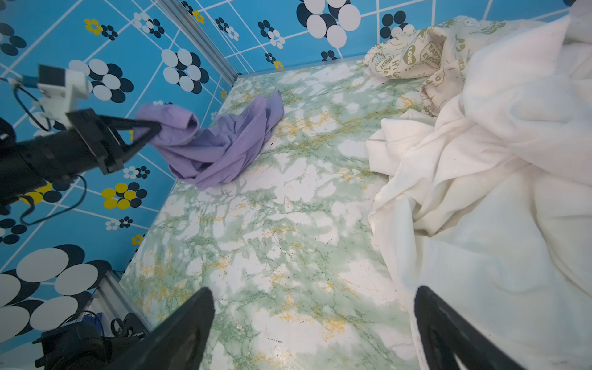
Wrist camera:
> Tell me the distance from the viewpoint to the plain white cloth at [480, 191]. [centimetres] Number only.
19.8
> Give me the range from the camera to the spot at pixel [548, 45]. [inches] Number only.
6.5
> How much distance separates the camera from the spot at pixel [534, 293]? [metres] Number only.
0.151
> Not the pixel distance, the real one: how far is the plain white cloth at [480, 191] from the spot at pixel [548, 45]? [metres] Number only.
0.121
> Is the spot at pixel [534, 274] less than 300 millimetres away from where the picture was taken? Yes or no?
yes
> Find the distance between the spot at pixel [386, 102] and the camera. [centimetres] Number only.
42.7
